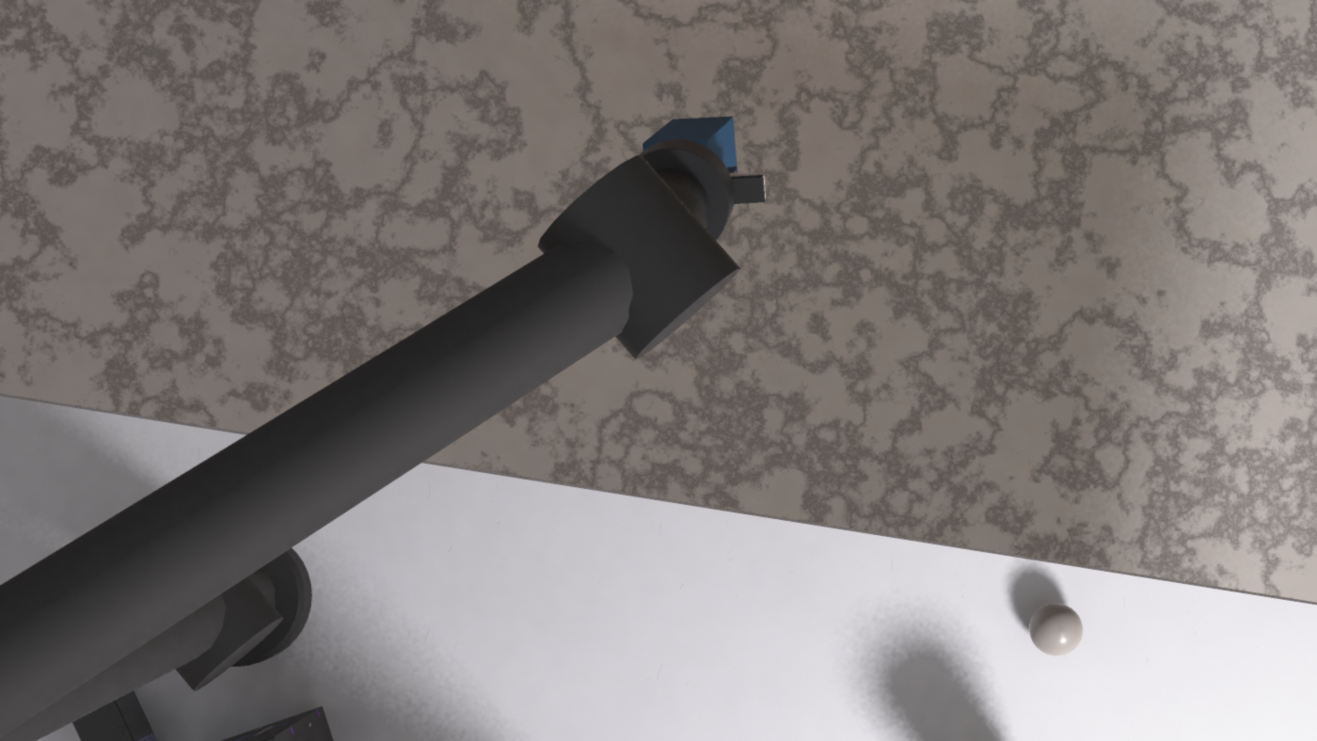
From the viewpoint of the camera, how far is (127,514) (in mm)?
821

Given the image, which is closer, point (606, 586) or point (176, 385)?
point (606, 586)

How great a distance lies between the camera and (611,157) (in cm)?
211.7

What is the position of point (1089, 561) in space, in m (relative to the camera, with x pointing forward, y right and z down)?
(2.083, 0.515, 0.229)

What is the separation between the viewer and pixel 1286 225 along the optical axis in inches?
83.10

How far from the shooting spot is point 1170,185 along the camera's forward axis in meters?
2.114

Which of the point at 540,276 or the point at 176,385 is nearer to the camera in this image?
the point at 540,276

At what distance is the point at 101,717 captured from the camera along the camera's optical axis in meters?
1.280

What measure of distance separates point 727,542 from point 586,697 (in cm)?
16.0

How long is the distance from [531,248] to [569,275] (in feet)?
3.921

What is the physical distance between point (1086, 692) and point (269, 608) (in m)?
0.613

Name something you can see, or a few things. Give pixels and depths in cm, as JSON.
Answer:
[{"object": "ball", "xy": [1055, 629], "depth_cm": 129.3}]

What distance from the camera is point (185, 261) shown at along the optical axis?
2.109 meters

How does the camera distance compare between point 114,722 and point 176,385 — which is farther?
point 176,385

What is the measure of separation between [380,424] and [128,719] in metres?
0.546

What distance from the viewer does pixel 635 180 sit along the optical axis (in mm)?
946

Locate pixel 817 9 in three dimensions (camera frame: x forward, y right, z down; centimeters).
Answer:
(213.0, 19.4, -44.1)

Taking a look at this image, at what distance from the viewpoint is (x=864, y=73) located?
2.124 metres
